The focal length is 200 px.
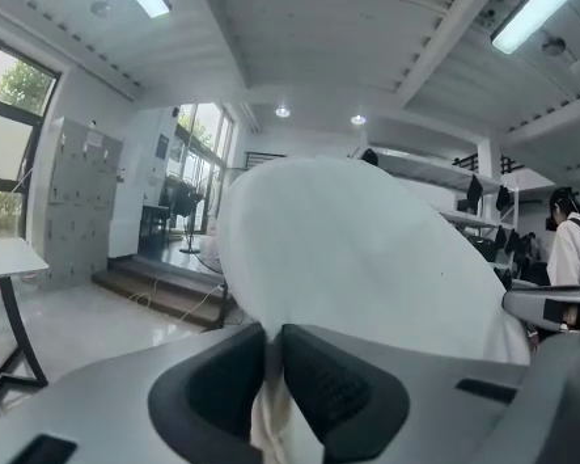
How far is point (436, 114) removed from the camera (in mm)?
2206

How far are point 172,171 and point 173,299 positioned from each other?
333.6 centimetres

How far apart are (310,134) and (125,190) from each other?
5.664 m

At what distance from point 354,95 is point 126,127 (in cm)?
353.6

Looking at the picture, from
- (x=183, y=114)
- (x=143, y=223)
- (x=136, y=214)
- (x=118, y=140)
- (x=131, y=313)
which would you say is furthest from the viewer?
(x=183, y=114)

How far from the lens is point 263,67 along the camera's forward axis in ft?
6.822

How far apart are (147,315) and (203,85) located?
10.210ft

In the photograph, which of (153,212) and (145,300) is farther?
(153,212)

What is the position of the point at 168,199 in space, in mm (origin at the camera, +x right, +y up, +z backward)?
(-2712, 716, -3949)

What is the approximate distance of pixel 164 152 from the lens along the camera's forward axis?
138.80 inches

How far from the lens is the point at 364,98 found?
2258 mm

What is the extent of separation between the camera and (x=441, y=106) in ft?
7.153

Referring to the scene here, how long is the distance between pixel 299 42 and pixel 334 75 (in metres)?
0.658

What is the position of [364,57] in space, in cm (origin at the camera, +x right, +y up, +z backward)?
(86.1, 190.6, -170.8)

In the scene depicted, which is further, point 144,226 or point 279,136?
point 279,136

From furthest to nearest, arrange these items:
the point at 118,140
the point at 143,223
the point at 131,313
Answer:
1. the point at 143,223
2. the point at 118,140
3. the point at 131,313

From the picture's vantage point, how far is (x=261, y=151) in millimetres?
6385

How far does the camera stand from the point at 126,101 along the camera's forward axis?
2.240 metres

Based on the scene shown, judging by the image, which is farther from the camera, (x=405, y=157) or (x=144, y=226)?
(x=144, y=226)

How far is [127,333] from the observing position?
4.343ft

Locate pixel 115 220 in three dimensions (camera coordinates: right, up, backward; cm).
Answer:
(-249.0, 14.8, -225.9)

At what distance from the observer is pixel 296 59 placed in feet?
6.243

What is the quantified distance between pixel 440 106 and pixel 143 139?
4842 millimetres
